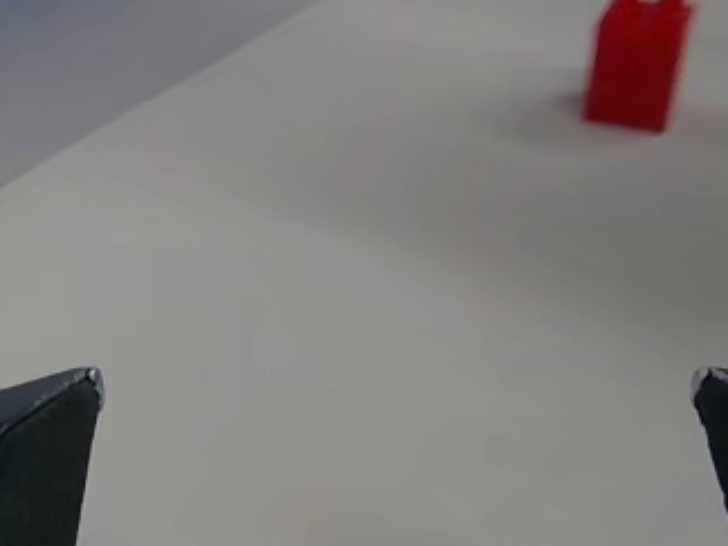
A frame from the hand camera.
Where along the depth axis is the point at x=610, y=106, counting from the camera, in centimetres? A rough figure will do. The point at x=610, y=106 sits about 34 cm away.
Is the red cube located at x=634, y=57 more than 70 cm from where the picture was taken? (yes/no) no
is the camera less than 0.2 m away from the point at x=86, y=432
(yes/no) yes
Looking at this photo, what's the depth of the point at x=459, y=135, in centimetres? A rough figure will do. 34 cm.
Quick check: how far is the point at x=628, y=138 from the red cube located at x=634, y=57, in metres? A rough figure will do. Somewhere around 0.03 m.
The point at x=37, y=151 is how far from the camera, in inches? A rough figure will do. 13 in or so.
